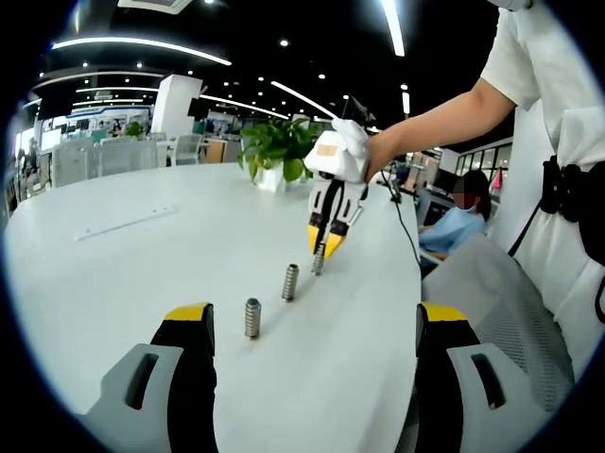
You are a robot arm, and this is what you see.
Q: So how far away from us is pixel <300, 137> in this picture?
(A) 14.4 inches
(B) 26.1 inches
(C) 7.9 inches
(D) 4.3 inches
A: B
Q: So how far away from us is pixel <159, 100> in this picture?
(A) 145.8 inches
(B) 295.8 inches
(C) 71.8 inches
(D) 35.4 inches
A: A
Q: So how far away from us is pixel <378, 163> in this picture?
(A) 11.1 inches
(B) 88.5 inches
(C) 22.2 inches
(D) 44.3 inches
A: A
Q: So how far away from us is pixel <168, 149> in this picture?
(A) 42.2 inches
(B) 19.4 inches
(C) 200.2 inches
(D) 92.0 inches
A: D
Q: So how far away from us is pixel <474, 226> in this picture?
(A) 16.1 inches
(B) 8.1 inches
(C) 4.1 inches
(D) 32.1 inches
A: D
